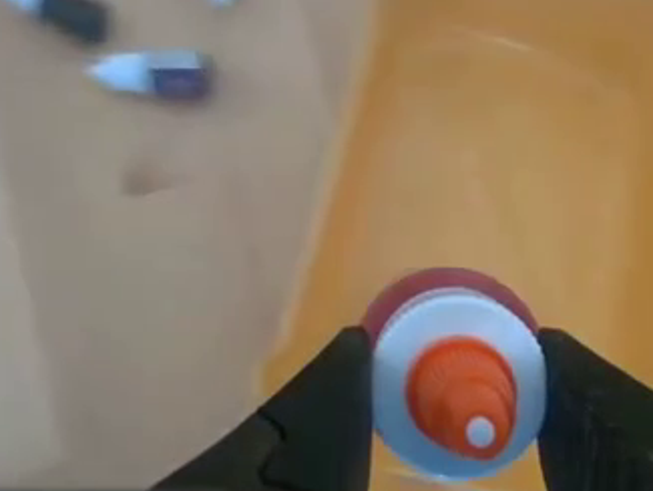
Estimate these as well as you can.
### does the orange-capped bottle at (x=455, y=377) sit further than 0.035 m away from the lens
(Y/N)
Y

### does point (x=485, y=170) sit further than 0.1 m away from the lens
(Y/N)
Y

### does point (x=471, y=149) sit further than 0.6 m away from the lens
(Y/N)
N

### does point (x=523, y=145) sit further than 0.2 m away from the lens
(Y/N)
Y

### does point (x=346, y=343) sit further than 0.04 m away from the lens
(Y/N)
Y

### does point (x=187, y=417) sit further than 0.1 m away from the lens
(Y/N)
Y

